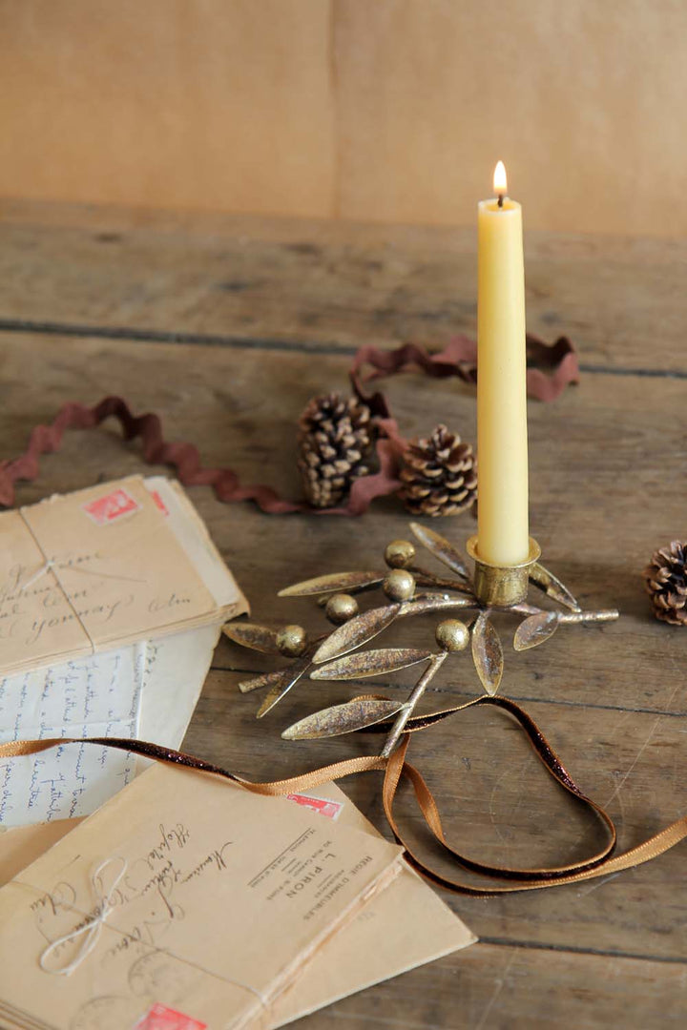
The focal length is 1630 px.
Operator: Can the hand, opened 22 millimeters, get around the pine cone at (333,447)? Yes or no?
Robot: no
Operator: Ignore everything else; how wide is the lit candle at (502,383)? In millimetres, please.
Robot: Around 21 millimeters across.
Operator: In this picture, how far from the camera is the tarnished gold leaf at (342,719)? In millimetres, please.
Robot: It's 758 millimeters away.
